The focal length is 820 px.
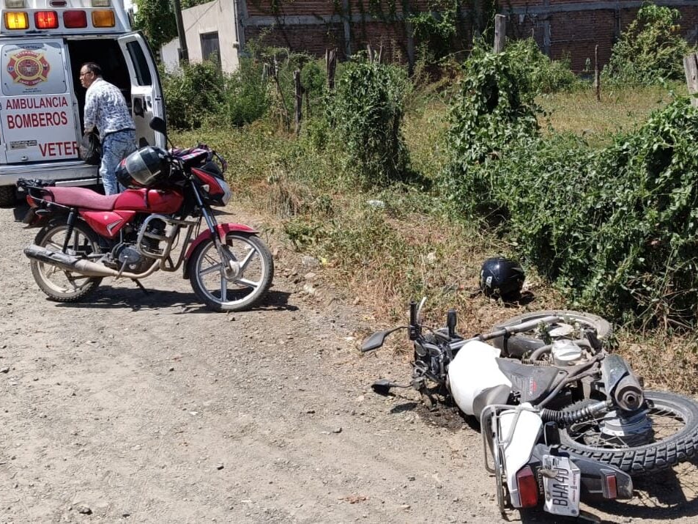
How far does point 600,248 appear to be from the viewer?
18.0 ft

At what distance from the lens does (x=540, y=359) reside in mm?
4480

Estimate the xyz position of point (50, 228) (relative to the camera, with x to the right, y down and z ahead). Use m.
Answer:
(-2.43, -0.27, 6.61)

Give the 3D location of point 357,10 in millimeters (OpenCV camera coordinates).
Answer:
(283, -8154, 26528)

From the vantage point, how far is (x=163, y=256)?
635 cm

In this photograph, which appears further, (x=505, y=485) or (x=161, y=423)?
(x=161, y=423)

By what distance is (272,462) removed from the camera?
4.12 m

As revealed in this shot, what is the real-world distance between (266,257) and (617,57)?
24110 mm

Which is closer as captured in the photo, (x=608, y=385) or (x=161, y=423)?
(x=608, y=385)

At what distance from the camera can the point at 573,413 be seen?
3.75 metres

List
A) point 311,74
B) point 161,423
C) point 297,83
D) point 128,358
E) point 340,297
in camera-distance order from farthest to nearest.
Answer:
point 311,74 > point 297,83 > point 340,297 > point 128,358 > point 161,423

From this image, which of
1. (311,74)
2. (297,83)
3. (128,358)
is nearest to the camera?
(128,358)

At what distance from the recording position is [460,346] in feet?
14.8

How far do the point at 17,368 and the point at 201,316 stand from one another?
1425 millimetres

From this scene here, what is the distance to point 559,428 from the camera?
3.77m

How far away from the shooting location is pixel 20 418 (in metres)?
4.59

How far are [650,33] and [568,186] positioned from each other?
2331cm

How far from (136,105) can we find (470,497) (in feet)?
24.4

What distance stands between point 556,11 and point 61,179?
23709 millimetres

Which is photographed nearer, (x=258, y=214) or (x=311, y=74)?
(x=258, y=214)

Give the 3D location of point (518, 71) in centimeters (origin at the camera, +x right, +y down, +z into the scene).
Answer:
(166, -186, 803)

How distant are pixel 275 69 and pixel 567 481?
14.7m

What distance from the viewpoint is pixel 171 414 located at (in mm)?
4644
